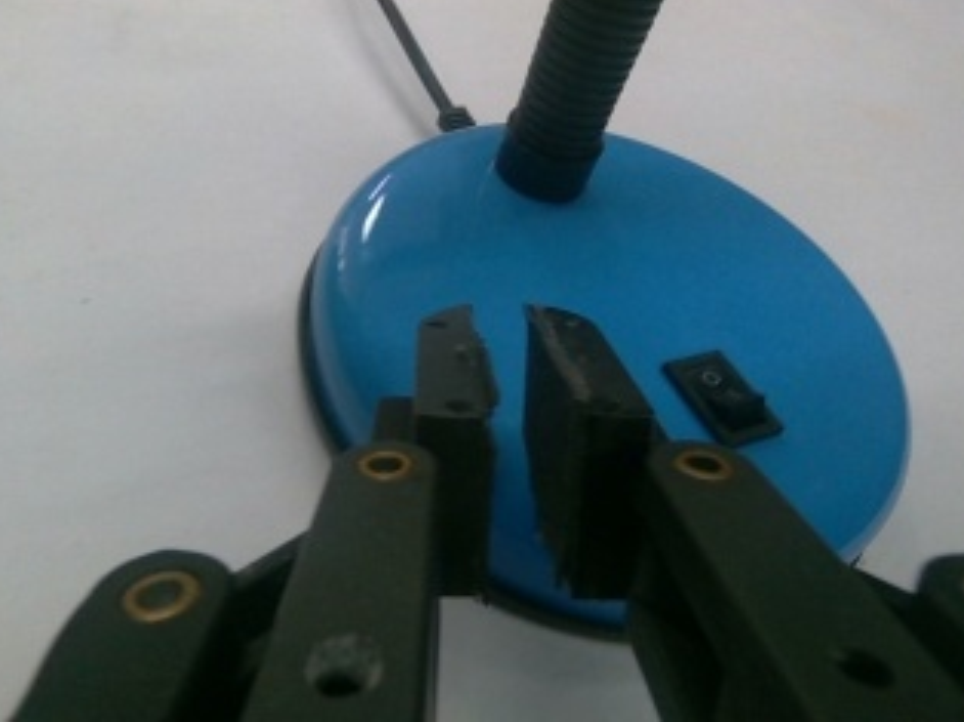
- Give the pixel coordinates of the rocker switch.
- [723, 394]
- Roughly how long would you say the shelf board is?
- I'd need a view that shows the shelf board, and this one doesn't.
